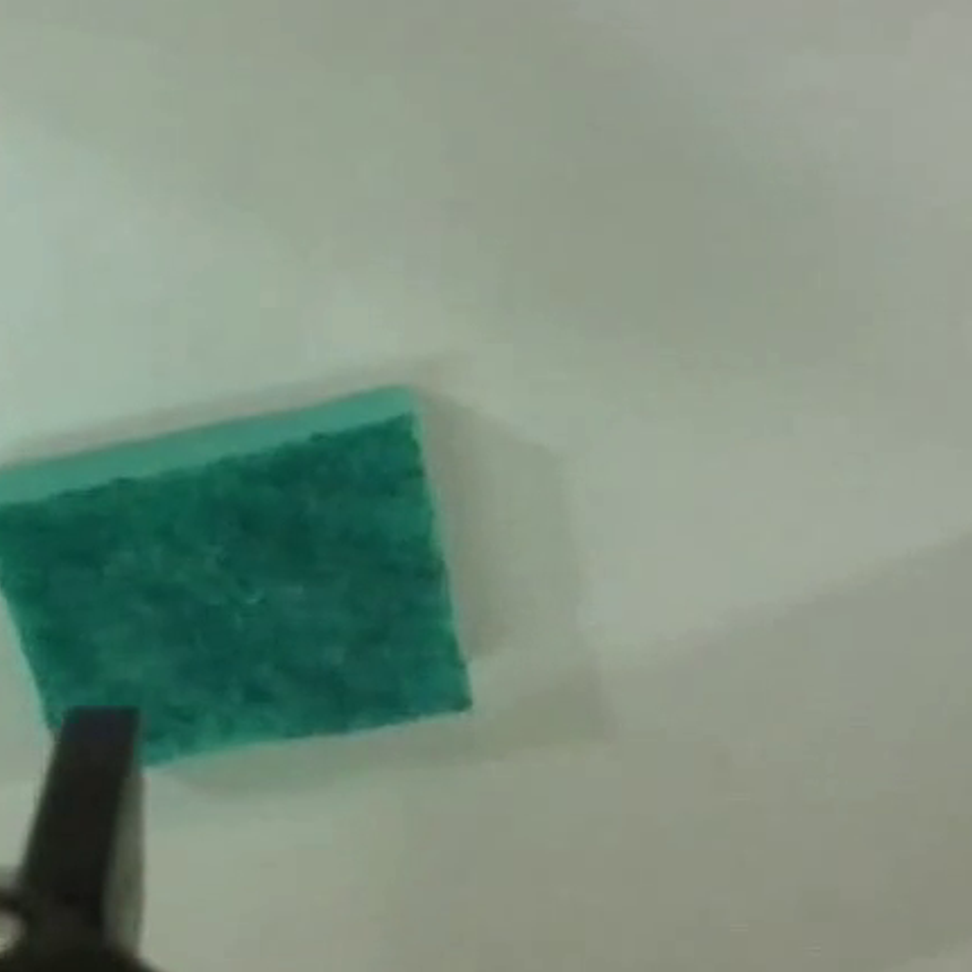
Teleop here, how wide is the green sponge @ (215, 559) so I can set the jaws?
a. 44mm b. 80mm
b
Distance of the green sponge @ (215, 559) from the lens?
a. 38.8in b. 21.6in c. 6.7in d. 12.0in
d
